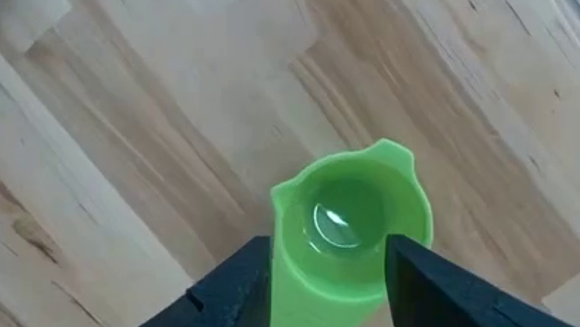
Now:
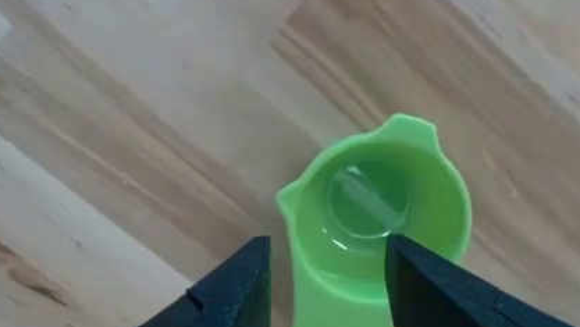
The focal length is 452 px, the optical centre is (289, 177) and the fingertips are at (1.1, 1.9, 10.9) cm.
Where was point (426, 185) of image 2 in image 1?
[397, 207]
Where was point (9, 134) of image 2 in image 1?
[46, 99]
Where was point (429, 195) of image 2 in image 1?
[398, 216]
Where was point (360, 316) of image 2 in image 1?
[330, 313]
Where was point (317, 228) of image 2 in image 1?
[299, 228]
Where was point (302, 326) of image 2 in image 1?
[275, 318]
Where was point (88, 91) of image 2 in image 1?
[124, 74]
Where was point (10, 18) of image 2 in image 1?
[72, 1]
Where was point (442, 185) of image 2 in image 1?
[412, 209]
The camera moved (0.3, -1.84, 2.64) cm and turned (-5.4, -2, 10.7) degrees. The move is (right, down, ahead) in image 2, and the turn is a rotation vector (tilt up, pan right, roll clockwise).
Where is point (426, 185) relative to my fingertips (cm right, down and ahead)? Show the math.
Same point in image 1: (397, 207)
Lens distortion: small
Without the rotation = (397, 207) rotated by (5.4, 2, -10.7) degrees = (414, 142)
Disparity in y = 142 − 185 = -43 px
Pixels from centre = 142 − 177 = -35 px
Depth = (focal length × move down − pixels from centre × move ahead) / disparity = (452 × (-1.84) − (-35) × 2.64) / (-43) = (-831.68 − (-92.4)) / (-43) = -739.28 / (-43) = 17.2 cm
Right of the camera = (x − centre x) × depth / focal length = (426 − 289) × 17.2 / 452 = 5.2 cm
Down from the camera = (y − centre y) × depth / focal length = (185 − 177) × 17.2 / 452 = 0.3 cm
From the fingertips = (right, down, depth) − fingertips = (5.2, 0.3, 17.2) − (1.1, 1.9, 10.9) = (4.1, -1.6, 6.3) cm
If I closed now, would that point be between the fingertips? no
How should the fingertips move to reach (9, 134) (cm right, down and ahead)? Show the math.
Same point in image 1: (46, 99)
Lens distortion: small
Without the rotation = (46, 99) rotated by (5.4, 2, -10.7) degrees = (48, 102)
Disparity in x = 48 − 9 = 39 px
Pixels from centre = 48 − 289 = -241 px
Depth = (focal length × move right − pixels from centre × move ahead) / disparity = (452 × 0.3 − (-241) × 2.64) / 39 = (135.6 − (-636.24)) / 39 = 771.84 / 39 = 19.8 cm
Right of the camera = (x − centre x) × depth / focal length = (9 − 289) × 19.8 / 452 = -12.3 cm
Down from the camera = (y − centre y) × depth / focal length = (134 − 177) × 19.8 / 452 = -1.9 cm
From the fingertips = (right, down, depth) − fingertips = (-12.3, -1.9, 19.8) − (1.1, 1.9, 10.9) = (-13.4, -3.8, 8.9) cm
If I closed now, would that point be between the fingertips? no
